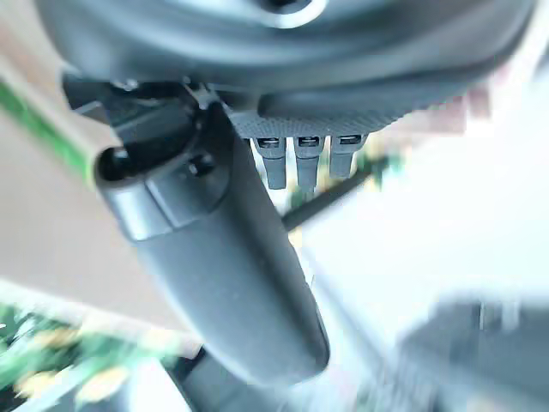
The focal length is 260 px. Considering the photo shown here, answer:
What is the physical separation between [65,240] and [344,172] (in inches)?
7.90

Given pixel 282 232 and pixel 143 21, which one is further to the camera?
pixel 282 232

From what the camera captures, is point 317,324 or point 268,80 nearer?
point 268,80

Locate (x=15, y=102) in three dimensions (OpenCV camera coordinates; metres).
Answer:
(-0.167, -0.073, 0.166)

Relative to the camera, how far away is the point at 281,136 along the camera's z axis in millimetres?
90

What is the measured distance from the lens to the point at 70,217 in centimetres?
19.0

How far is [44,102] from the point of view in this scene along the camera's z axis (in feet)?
0.54

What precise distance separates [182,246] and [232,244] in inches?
0.48

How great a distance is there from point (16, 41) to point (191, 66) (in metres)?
0.18

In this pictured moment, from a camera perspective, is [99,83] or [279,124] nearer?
[99,83]

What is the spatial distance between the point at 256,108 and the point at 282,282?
0.05 meters

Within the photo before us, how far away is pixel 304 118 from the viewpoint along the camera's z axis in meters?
0.07

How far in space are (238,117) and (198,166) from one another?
24mm

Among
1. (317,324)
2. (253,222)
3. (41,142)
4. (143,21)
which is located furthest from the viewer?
(41,142)

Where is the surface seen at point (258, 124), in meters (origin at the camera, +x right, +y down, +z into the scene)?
(-0.004, -0.027, 0.076)

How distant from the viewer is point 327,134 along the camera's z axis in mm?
87

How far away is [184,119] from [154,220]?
0.02 metres

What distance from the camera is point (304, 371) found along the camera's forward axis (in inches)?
3.59

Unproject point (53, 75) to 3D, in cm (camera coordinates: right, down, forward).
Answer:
(-13.3, -8.5, 15.7)

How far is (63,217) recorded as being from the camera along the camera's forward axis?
187mm

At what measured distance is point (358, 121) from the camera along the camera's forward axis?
0.07 metres

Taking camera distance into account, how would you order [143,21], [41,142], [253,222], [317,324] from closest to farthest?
[143,21] → [253,222] → [317,324] → [41,142]

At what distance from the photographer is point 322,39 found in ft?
0.15
